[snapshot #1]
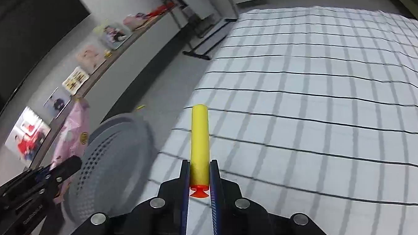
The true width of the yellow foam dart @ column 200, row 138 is 1.3 cm.
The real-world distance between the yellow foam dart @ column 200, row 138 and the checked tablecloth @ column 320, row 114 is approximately 18.2 cm.
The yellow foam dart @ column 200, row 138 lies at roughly 13.3 cm from the camera.
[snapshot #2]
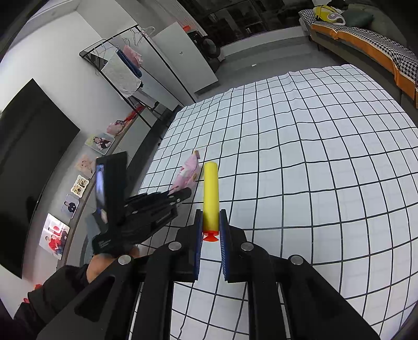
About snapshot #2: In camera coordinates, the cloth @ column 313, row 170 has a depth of 19.7 cm.
